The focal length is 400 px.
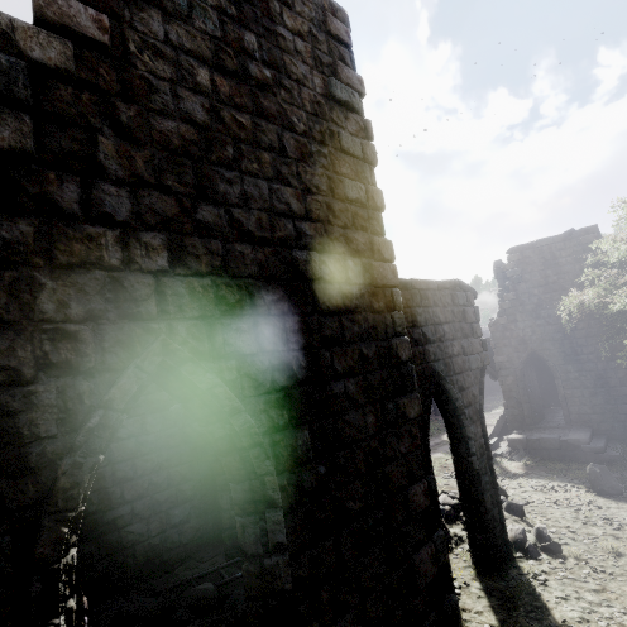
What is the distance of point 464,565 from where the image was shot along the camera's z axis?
969 cm

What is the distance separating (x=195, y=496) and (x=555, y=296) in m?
20.1

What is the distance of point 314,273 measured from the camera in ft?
16.5

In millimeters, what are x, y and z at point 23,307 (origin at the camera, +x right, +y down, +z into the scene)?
(-2080, -43, 2865)

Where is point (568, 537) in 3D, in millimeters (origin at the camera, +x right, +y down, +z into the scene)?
(6713, 5905, 10977)

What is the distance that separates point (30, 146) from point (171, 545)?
8.50m

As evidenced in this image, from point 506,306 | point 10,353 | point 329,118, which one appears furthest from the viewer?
point 506,306

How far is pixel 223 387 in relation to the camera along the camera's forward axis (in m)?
3.85

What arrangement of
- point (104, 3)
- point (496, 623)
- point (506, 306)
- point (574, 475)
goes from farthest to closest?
point (506, 306)
point (574, 475)
point (496, 623)
point (104, 3)

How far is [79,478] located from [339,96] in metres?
6.00

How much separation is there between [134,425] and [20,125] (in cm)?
696

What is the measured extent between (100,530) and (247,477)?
18.7 feet

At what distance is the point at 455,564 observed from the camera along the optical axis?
9765 millimetres

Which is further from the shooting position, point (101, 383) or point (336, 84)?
point (336, 84)

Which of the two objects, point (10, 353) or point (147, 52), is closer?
point (10, 353)

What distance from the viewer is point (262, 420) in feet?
13.7

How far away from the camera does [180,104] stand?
414 centimetres

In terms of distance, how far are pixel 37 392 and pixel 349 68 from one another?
650 centimetres

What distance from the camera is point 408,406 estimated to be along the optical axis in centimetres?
607

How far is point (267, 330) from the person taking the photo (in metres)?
4.45

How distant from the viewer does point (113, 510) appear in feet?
26.4

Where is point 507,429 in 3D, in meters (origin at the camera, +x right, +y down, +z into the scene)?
(11.05, 6.57, 23.47)

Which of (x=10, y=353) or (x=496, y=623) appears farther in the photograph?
(x=496, y=623)
